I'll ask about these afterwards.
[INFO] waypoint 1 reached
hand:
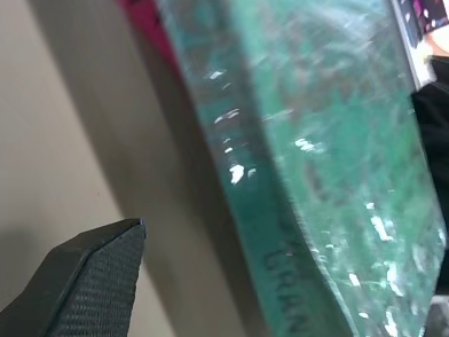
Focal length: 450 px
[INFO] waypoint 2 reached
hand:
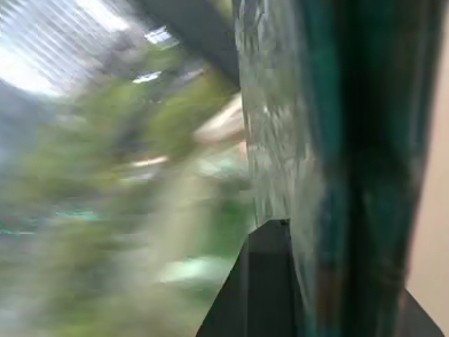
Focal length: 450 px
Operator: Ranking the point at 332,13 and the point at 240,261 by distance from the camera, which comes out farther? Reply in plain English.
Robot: Looking at the point at 332,13 and the point at 240,261, the one further back is the point at 240,261.
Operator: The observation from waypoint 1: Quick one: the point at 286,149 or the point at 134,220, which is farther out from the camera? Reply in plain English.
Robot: Of the point at 134,220 and the point at 286,149, the one sitting further away is the point at 286,149.
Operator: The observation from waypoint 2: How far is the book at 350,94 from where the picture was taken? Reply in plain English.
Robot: The camera sees the book at 350,94 at a depth of 2.1 inches.
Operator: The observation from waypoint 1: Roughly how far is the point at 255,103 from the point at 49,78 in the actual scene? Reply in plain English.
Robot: The straight-line distance between the point at 255,103 and the point at 49,78 is 2.2 inches.
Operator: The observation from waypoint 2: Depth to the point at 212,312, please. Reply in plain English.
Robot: The camera depth at the point at 212,312 is 2.6 inches.
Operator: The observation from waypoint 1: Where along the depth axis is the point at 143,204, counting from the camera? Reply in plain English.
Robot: Judging by eye, the point at 143,204 is 5.5 inches from the camera.
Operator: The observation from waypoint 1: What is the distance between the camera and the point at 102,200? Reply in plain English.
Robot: The point at 102,200 has a depth from the camera of 5.0 inches.
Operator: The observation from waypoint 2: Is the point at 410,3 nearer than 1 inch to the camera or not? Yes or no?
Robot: No
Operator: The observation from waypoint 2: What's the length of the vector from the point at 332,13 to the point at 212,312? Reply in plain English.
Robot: The distance separating the point at 332,13 and the point at 212,312 is roughly 1.7 inches.
